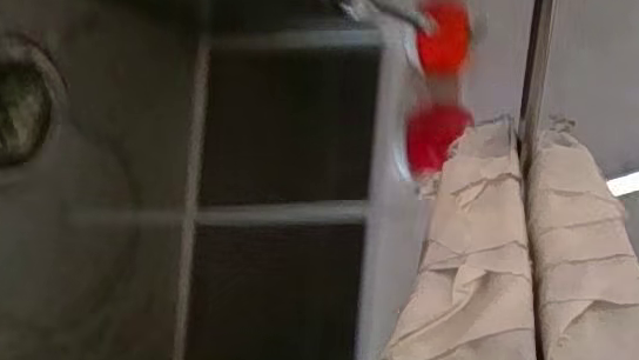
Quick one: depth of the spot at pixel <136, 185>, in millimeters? 821 mm.
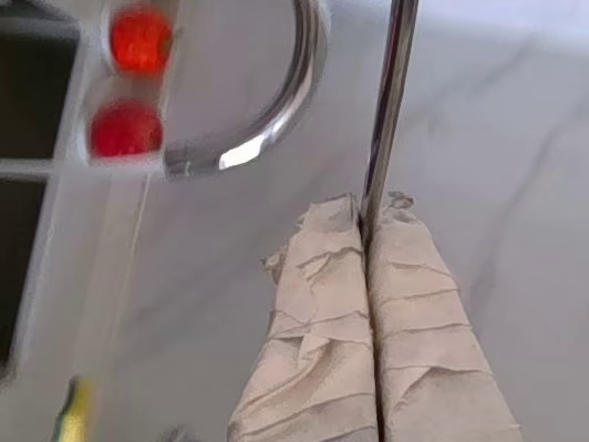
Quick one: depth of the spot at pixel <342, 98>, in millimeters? 883 mm.
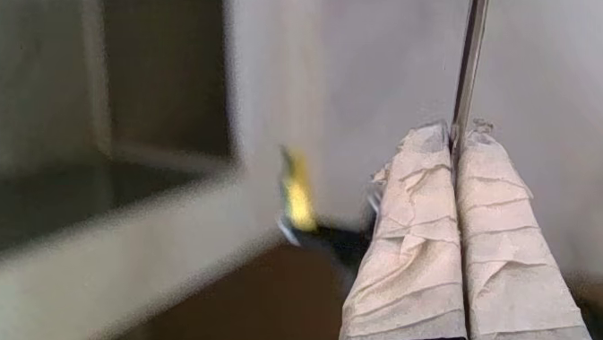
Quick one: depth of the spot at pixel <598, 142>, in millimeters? 676 mm.
